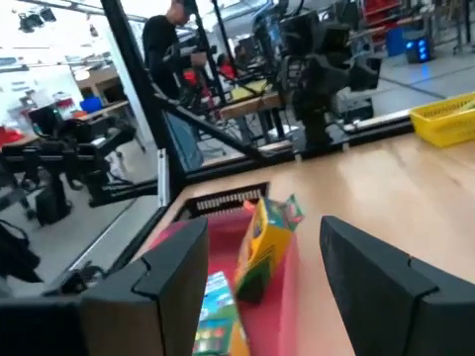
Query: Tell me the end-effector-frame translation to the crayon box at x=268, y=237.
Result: 0.8 inches to the right, 4.6 inches down, 7.3 inches forward
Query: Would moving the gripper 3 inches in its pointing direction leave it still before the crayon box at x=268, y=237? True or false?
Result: true
